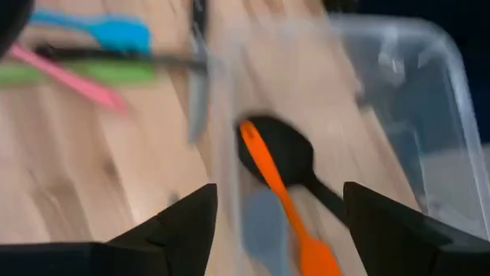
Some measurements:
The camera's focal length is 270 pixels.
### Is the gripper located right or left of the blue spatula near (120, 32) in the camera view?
right

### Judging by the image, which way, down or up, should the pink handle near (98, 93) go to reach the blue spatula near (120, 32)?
up

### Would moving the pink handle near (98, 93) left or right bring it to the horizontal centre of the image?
right

